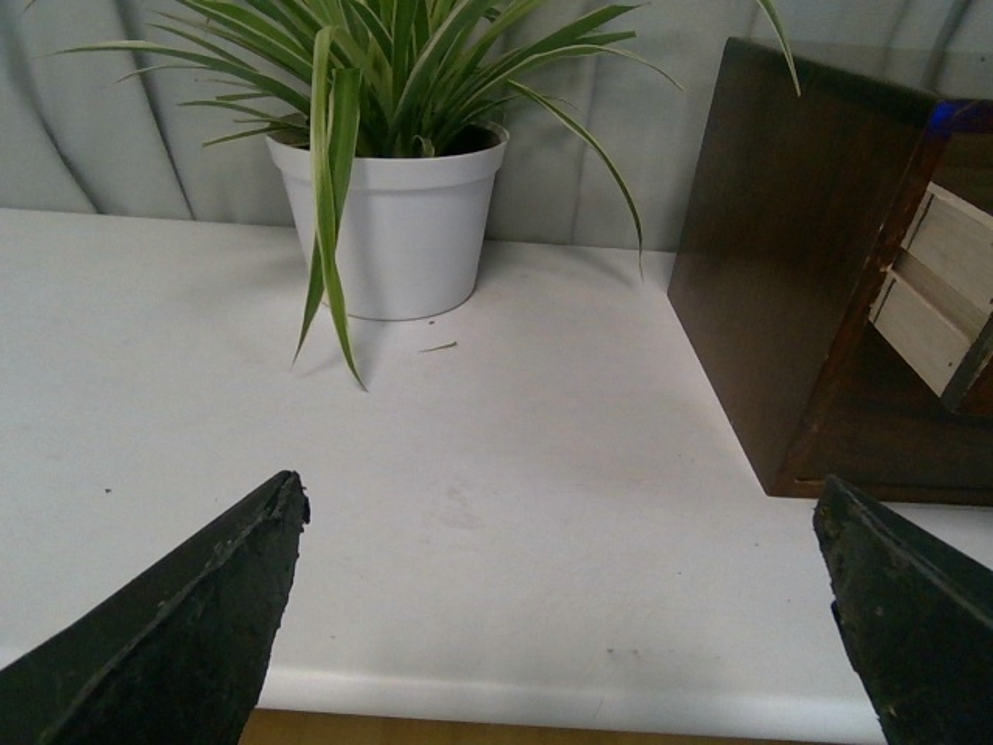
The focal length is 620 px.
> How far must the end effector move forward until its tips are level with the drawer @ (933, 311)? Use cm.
15.0 cm
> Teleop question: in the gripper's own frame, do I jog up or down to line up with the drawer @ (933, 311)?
Down
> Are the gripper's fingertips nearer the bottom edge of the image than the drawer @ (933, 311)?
Yes
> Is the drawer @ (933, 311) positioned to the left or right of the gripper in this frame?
Right
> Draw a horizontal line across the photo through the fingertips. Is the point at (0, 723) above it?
No
